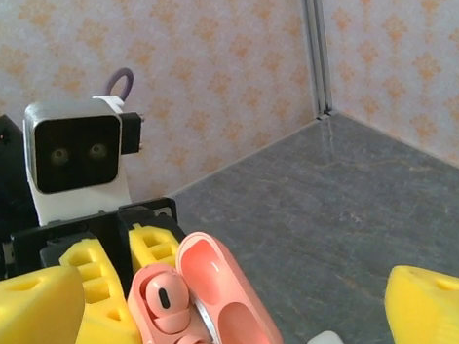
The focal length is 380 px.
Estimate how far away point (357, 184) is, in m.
0.699
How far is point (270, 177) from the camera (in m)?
0.774
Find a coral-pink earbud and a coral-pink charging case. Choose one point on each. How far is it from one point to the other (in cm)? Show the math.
Coral-pink earbud: at (166, 289), depth ≈ 13.8 cm
Coral-pink charging case: at (248, 338), depth ≈ 13.4 cm
Offset across the image ≈ 3.3 cm
Depth offset = 13.8 - 13.4 = 0.4 cm
Straight-line distance = sqrt(offset across the image^2 + depth offset^2) = sqrt(3.3^2 + 0.4^2) = 3.3 cm
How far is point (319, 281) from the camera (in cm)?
54.5
